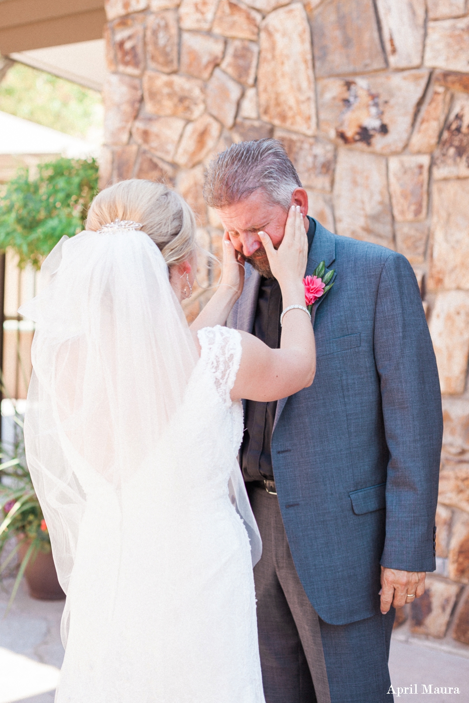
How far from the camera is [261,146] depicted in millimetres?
1914

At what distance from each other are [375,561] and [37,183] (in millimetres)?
3542

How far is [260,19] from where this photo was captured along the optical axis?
11.6 ft

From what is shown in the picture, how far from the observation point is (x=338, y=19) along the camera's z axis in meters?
3.31

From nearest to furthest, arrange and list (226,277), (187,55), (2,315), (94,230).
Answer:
1. (94,230)
2. (226,277)
3. (187,55)
4. (2,315)

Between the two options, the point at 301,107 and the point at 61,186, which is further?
the point at 61,186

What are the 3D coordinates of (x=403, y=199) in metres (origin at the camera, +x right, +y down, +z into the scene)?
(0.87, -0.78, 3.24)

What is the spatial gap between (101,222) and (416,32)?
232 cm

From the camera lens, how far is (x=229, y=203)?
6.27 feet

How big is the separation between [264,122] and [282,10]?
23.0 inches

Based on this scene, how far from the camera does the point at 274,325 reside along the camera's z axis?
2.02 meters

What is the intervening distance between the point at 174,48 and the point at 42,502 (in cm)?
308

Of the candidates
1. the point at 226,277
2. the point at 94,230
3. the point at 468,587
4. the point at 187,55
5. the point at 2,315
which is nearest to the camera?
the point at 94,230

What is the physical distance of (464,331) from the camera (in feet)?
10.2

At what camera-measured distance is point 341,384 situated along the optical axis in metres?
1.79

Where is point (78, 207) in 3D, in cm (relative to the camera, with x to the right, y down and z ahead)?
(-107, -98, 431)

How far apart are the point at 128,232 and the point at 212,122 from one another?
8.04 ft

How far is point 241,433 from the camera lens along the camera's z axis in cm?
159

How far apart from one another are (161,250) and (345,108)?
2169mm

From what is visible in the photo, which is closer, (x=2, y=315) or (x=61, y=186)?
(x=61, y=186)

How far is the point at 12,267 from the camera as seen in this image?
294 inches

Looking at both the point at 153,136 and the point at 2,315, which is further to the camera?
the point at 2,315

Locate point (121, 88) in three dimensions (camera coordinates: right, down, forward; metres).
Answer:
(-0.72, -1.68, 4.02)
